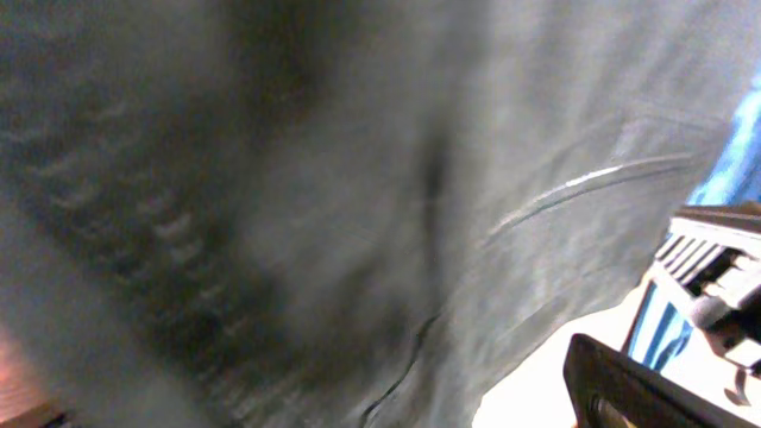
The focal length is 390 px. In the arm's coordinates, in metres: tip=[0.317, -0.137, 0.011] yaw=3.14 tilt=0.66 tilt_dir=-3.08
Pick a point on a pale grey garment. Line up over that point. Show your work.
Pale grey garment: pixel (416, 161)
Going straight down, the gripper lands at: (317, 294)
Gap right in the picture ≈ 0.036 m
Gap up in the picture ≈ 0.036 m
Picture right, in the arm's axes = (cos(yaw), sin(yaw)) = (cos(3.14), sin(3.14)) = (-1.000, 0.002)
Picture up, in the arm's axes = (-sin(yaw), cos(yaw)) = (-0.002, -1.000)
Move = gap right · picture right + gap up · picture up = 0.036 · (-1.000, 0.002) + 0.036 · (-0.002, -1.000) = (-0.036, -0.036) m
Goal = tip + move = (0.317, -0.137) + (-0.036, -0.036) = (0.281, -0.173) m
Distance to move = √((-0.036)² + (-0.036)²) = 0.051 m
Lined up before the move (within 0.02 m)? 0.051 ≥ 0.02, so no
